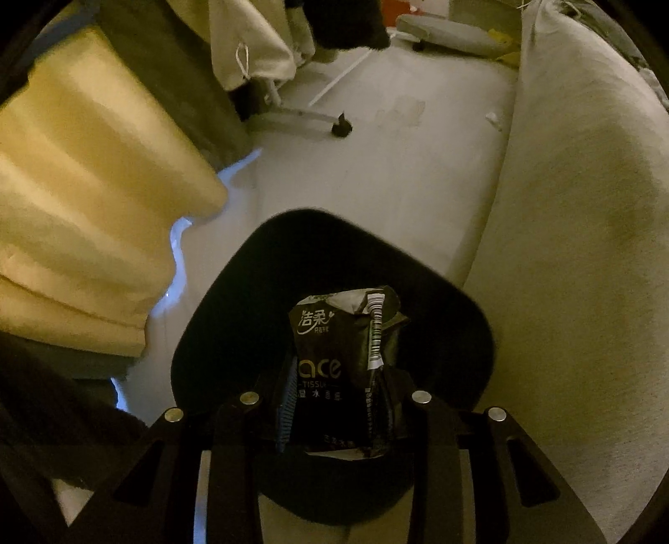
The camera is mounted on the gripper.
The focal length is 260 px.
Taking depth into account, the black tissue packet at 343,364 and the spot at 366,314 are 2.1 cm apart.
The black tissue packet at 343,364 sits 9.3 cm from the camera.
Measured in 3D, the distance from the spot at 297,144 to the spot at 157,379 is 69.0 cm.
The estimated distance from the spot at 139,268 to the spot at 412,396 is 55.9 cm.
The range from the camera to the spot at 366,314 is 9.4 cm.
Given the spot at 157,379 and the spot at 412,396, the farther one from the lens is the spot at 157,379.
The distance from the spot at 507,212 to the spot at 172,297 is 69.1 cm.
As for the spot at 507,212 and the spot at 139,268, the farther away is the spot at 139,268.
